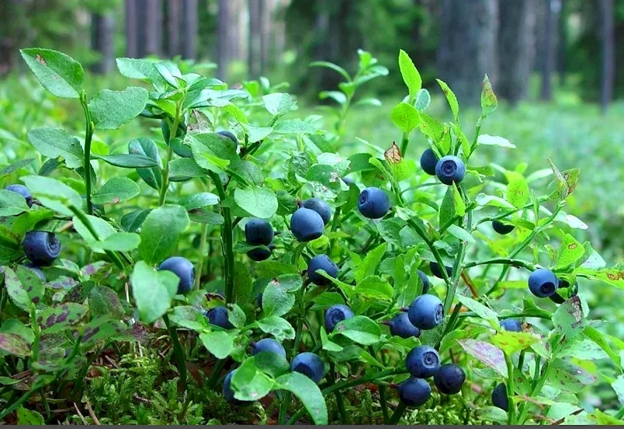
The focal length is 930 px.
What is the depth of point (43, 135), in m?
0.219
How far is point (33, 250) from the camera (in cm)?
21.9
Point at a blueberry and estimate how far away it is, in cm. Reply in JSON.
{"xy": [180, 271], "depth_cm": 19.3}
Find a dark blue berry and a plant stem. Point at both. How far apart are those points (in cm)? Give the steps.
Dark blue berry: pixel (426, 311), depth ≈ 20.4 cm
Plant stem: pixel (177, 351), depth ≈ 23.0 cm
Offset in the image plane ≈ 6.0 cm
Depth offset = 23.0 − 20.4 = 2.6 cm
Total distance = √(offset in the image plane² + depth offset²) = √(6.0² + 2.6²) = 6.5 cm
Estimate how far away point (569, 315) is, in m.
0.218
